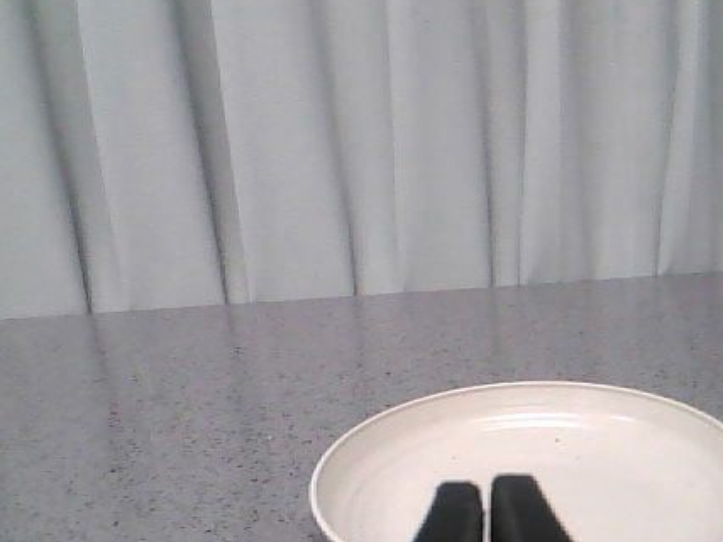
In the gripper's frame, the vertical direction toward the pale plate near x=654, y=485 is down.
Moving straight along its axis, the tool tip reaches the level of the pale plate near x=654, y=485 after 24 centimetres.
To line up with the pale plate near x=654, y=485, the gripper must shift right.
